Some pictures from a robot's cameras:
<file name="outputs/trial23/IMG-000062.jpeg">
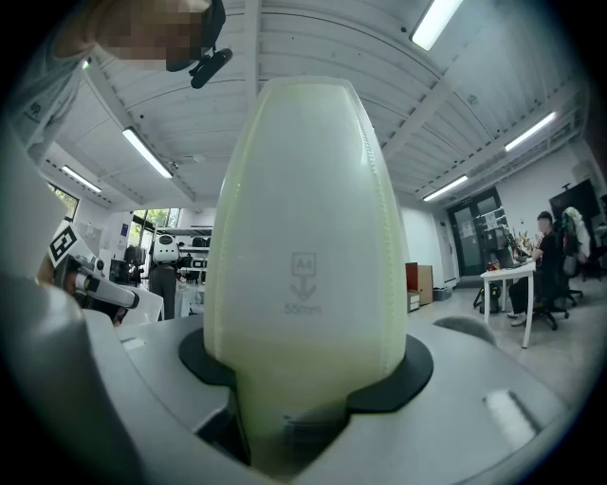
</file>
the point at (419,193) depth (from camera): 3.2 meters
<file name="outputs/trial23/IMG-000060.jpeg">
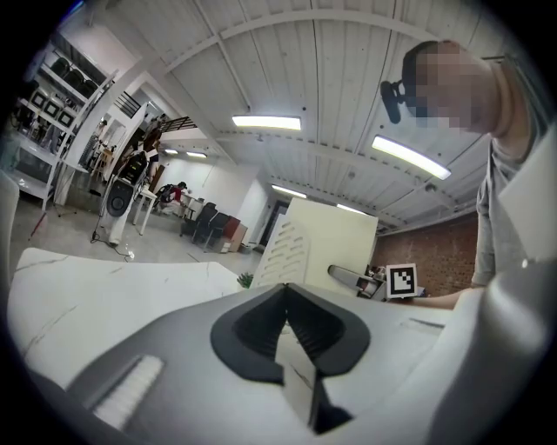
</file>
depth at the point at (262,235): 5.2 meters
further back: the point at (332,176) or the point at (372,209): The point at (372,209)
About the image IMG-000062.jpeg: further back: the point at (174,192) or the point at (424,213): The point at (424,213)
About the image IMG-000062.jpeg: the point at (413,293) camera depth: 2.4 meters
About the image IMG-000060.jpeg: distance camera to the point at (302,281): 0.3 meters
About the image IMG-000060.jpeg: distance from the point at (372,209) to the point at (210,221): 4.8 meters
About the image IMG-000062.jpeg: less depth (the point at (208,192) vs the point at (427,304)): The point at (427,304)
